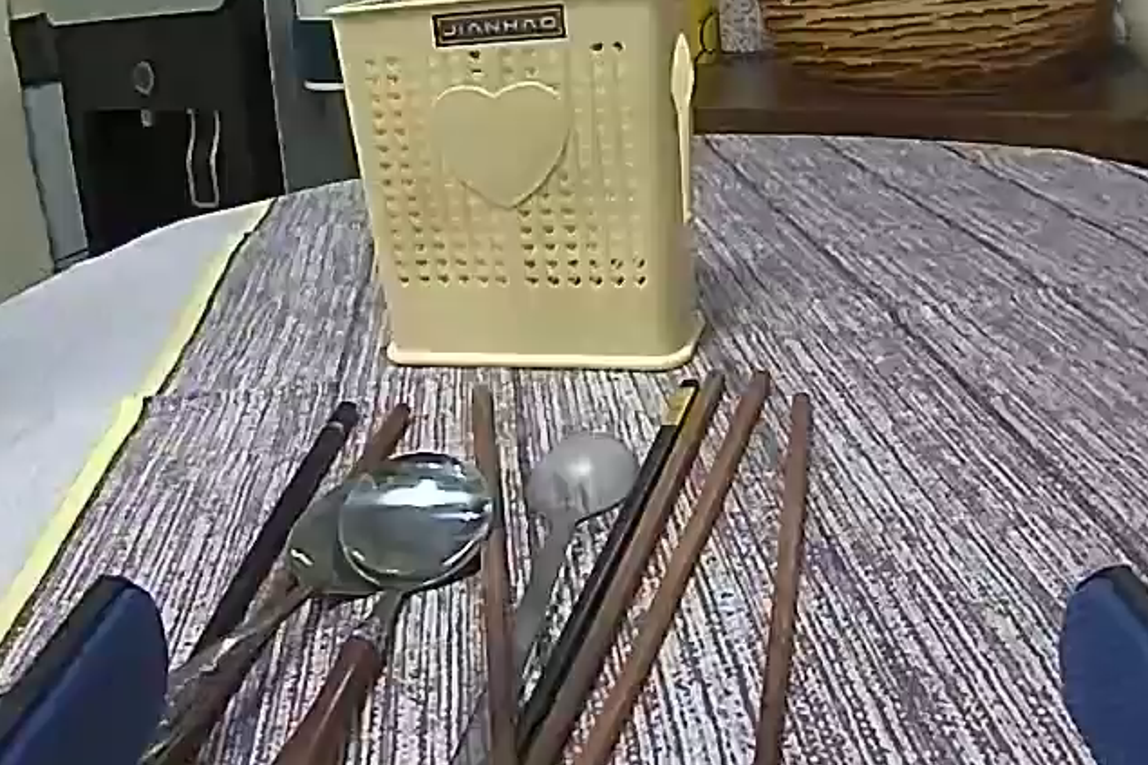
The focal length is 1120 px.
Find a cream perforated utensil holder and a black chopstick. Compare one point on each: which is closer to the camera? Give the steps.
Cream perforated utensil holder: at (517, 118), depth: about 42.7 cm
Black chopstick: at (588, 599), depth: about 29.3 cm
Compare the depths: 29.3 < 42.7
Answer: black chopstick
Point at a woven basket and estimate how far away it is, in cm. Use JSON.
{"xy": [950, 11], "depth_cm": 94.3}
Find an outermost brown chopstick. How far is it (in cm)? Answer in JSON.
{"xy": [749, 404], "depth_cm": 39.7}
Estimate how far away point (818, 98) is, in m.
1.03
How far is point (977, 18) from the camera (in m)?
0.94
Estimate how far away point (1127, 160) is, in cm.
86.1
